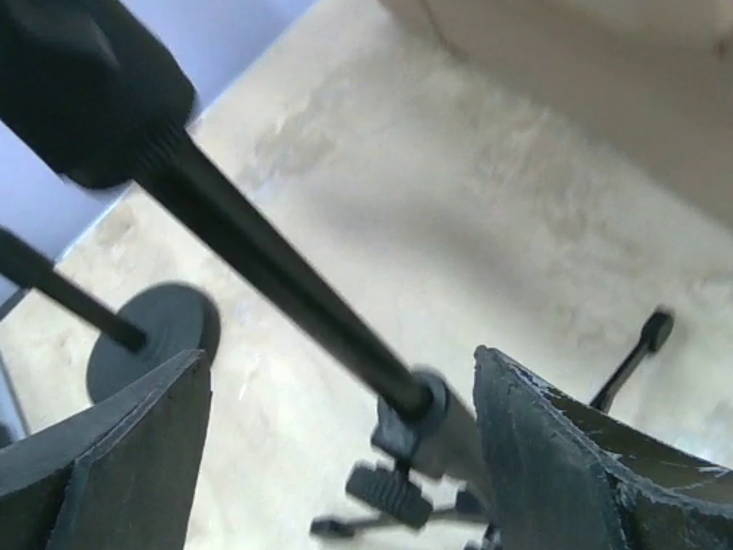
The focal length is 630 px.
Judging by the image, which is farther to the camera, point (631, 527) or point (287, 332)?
point (287, 332)

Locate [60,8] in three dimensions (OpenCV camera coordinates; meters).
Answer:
(-0.035, -0.031, 0.072)

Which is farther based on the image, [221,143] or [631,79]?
[221,143]

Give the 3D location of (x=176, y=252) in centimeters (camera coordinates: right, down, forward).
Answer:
(-15.3, -1.8, 50.4)

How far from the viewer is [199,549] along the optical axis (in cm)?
34.4

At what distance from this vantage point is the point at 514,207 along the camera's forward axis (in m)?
0.38

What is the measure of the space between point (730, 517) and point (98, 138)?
7.8 centimetres

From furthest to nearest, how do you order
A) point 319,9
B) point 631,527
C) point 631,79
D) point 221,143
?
point 319,9 → point 221,143 → point 631,79 → point 631,527

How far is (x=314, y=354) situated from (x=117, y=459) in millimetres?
298

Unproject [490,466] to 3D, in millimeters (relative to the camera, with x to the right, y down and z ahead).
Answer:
(26, 40, 132)

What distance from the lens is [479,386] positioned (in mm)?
146

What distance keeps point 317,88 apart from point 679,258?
33.5cm

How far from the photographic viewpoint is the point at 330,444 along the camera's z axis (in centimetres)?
34.4

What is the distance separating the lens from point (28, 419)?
18.64 inches

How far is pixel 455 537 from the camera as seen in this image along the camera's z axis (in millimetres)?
289

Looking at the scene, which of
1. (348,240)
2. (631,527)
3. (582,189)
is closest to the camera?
(631,527)

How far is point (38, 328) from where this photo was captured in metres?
0.53

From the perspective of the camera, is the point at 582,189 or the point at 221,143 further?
the point at 221,143

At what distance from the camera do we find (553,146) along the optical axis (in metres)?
0.39

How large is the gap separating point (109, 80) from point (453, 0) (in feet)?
1.22

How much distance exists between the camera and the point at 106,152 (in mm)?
80

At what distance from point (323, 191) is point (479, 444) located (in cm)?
32.4

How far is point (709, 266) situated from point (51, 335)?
483 millimetres
